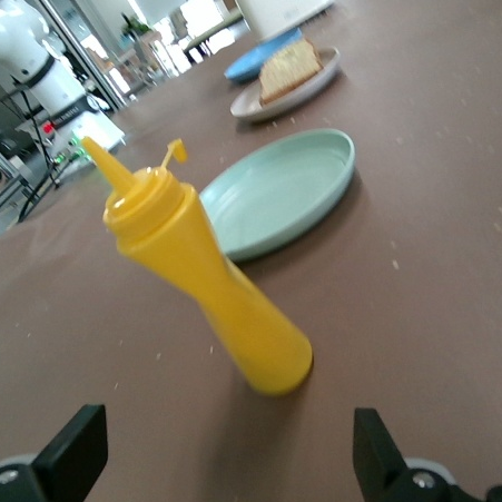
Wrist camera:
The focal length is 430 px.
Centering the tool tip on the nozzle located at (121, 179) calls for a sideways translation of 5.4 centimeters left.
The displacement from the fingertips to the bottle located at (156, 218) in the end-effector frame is 3.8 centimeters left, 7.4 centimeters up and 4.6 centimeters forward.
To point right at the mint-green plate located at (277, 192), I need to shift 3.0 centimeters right and 9.7 centimeters up.
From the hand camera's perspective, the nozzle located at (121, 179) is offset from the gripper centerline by 9.2 centimeters up.
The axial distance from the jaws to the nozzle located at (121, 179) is 4.8 centimeters.
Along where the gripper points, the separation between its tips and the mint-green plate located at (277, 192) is 30.9 centimeters.
